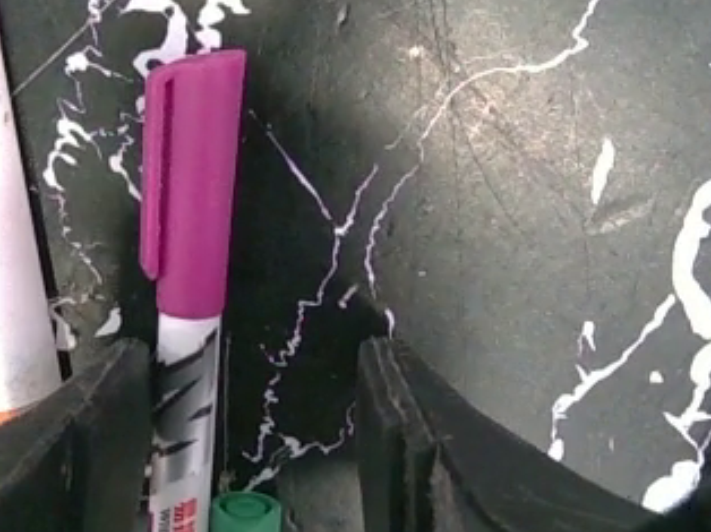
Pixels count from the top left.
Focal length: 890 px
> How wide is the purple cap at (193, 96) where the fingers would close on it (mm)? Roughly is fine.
13 mm
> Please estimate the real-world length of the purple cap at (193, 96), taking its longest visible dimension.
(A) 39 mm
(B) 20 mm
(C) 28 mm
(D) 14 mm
A
